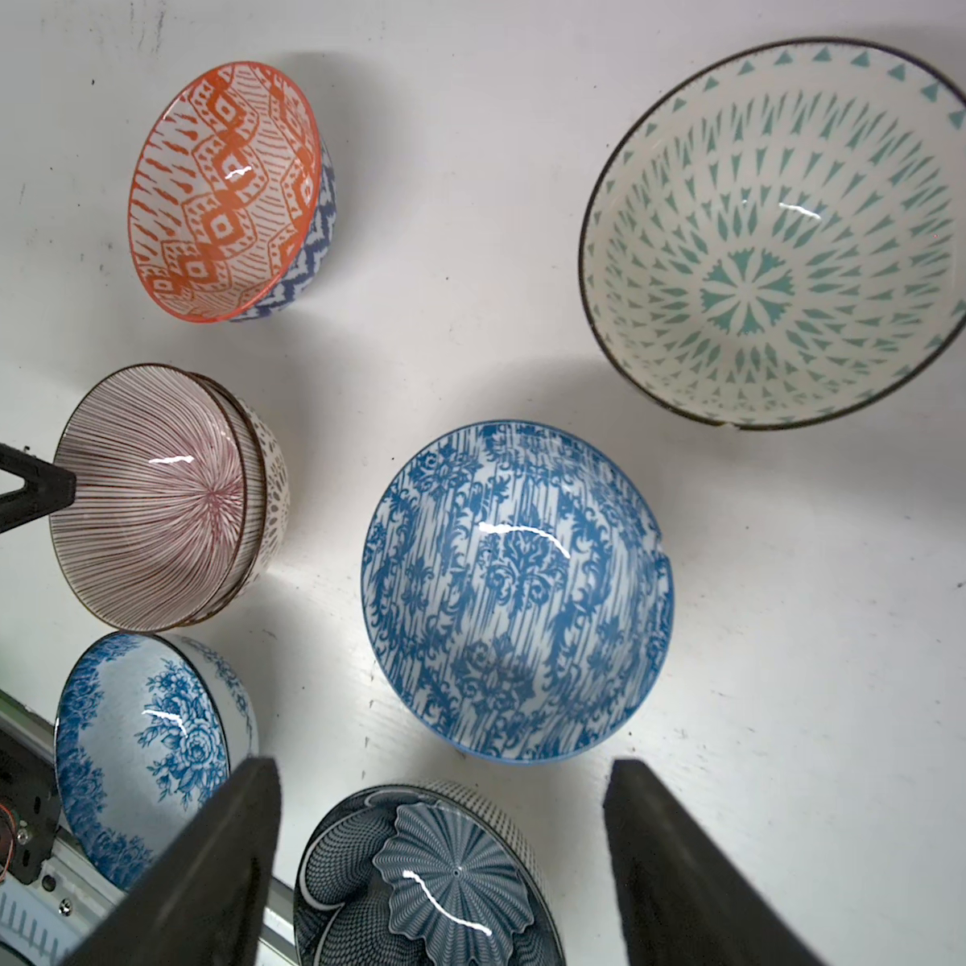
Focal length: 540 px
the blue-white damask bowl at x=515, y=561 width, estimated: 0.117 m
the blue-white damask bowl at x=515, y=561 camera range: 0.246 m
